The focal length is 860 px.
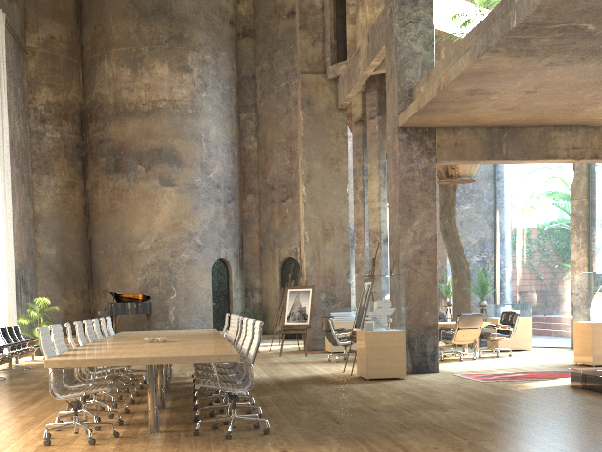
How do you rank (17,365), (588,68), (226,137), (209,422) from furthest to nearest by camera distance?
(226,137) → (17,365) → (588,68) → (209,422)

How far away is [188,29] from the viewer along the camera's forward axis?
1076 inches

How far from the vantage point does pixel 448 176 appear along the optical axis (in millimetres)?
18545

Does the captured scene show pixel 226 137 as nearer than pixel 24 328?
No

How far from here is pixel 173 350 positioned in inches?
309

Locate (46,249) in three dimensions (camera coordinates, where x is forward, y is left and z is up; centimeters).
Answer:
(2642, 782, -74)

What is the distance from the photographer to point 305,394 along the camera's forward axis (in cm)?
1076

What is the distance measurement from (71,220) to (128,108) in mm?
3914

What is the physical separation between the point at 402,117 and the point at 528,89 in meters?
2.40

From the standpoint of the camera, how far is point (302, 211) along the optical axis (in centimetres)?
2075

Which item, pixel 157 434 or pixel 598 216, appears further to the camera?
pixel 598 216

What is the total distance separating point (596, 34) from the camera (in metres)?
9.34

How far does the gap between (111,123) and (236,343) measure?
59.7ft

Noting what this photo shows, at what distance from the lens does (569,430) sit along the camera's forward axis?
7353 mm

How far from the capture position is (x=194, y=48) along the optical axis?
1078 inches

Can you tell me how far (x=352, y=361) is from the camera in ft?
54.3

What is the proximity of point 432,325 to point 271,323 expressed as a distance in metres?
14.8

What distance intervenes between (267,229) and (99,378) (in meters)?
19.5

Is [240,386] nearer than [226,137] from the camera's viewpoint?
Yes

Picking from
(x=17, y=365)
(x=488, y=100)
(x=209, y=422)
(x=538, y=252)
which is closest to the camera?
(x=209, y=422)

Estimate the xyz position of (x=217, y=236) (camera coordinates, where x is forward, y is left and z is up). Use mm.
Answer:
(27277, 2634, -342)

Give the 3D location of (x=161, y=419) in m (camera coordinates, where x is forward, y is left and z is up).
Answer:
(8.72, 1.45, -1.99)

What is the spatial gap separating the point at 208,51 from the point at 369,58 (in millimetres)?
11463
